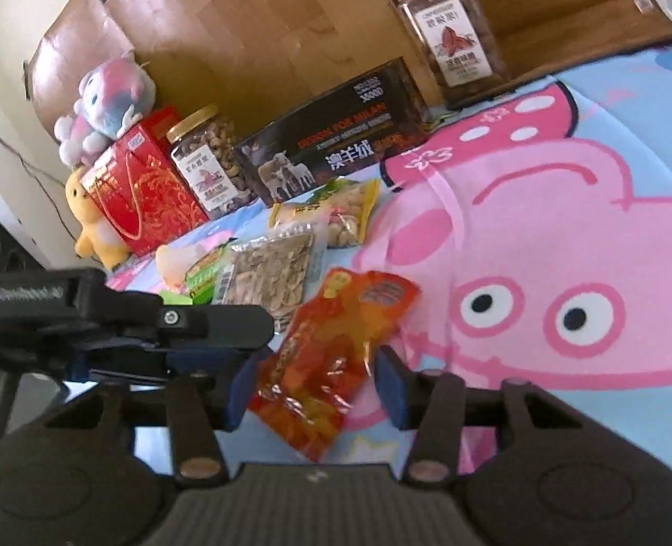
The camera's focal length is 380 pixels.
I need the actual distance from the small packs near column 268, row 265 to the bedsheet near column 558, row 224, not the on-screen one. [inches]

About 6.7 in.

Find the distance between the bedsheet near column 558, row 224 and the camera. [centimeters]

About 16.0 cm.

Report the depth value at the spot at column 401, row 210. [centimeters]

About 24.8 cm.

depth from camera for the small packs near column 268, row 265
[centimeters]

About 24.3 cm.

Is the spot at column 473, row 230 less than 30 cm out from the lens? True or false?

True.

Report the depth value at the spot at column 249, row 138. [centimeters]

About 38.0 cm.

